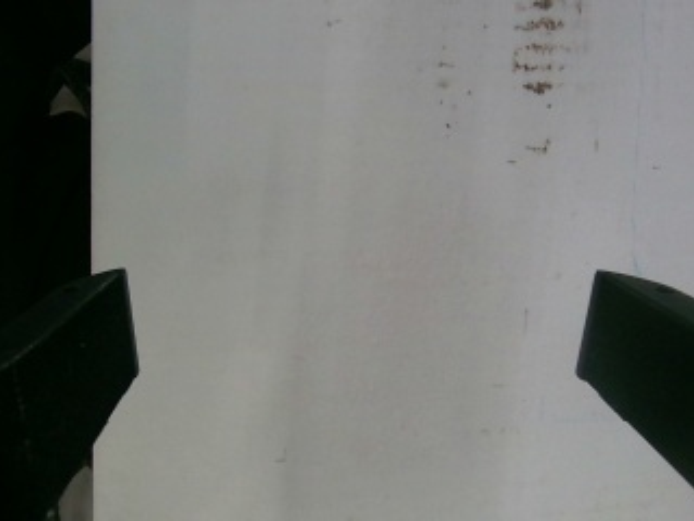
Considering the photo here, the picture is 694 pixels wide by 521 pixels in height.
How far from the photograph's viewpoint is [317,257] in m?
0.254

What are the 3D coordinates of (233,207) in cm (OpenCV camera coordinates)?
(-6.0, -2.8, 24.5)

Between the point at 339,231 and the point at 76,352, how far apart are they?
19.1 centimetres

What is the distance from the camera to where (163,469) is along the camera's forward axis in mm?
247

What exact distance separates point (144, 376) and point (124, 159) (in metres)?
0.114

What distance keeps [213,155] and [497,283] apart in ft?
0.562

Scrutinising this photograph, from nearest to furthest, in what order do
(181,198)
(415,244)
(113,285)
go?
1. (113,285)
2. (181,198)
3. (415,244)

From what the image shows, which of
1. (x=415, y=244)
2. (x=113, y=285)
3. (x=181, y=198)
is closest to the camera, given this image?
(x=113, y=285)

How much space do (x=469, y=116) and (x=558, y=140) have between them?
0.054 metres

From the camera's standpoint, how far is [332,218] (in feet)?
0.835

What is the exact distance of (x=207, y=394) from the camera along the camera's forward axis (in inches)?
9.80

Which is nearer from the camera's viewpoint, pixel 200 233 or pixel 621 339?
pixel 621 339

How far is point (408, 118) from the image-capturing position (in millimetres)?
258

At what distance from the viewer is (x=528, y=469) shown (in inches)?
11.10

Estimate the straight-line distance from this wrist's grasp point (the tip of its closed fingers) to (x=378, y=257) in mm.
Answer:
148

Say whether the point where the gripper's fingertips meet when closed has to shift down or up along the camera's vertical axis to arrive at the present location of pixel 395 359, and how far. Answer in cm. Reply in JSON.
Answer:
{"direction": "down", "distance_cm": 4.8}

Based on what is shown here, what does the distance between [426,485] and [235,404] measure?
0.118 m

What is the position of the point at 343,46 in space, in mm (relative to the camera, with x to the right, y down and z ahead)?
(-2, -113, 250)

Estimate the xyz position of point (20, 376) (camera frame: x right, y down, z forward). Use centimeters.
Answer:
(-4.3, 1.5, 5.9)

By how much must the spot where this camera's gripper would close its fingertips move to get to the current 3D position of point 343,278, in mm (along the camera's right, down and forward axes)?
(-2, 4, 145)

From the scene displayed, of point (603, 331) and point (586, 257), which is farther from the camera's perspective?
point (586, 257)

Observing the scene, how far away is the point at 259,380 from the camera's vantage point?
0.253m

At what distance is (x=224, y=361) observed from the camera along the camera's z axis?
0.818 feet

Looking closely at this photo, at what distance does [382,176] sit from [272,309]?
9.3 cm

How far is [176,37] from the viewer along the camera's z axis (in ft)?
0.772

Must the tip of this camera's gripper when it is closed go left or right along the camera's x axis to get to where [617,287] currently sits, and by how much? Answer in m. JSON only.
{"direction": "right", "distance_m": 0.049}

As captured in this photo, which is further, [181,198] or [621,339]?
[181,198]
